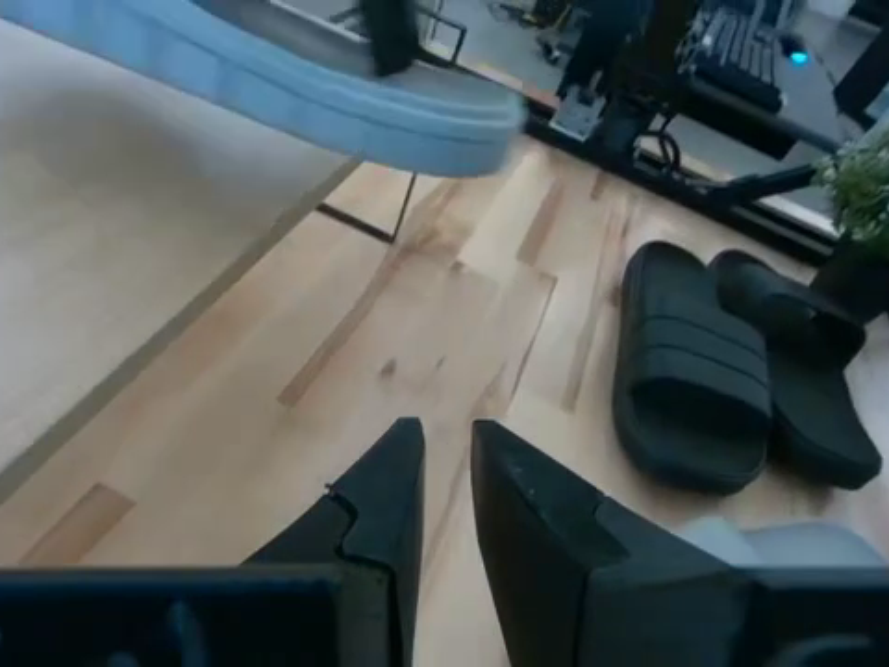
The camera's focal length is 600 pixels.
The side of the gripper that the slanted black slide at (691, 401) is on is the right.
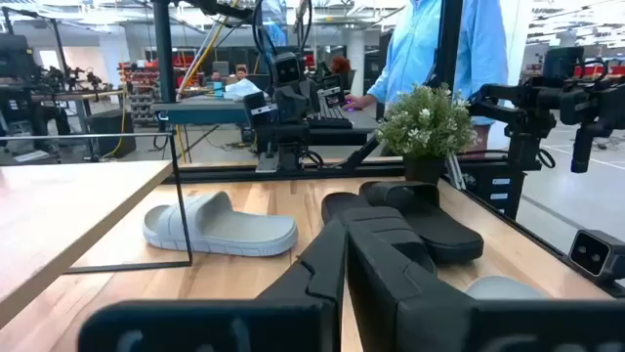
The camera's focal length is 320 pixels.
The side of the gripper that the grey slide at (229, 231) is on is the left.
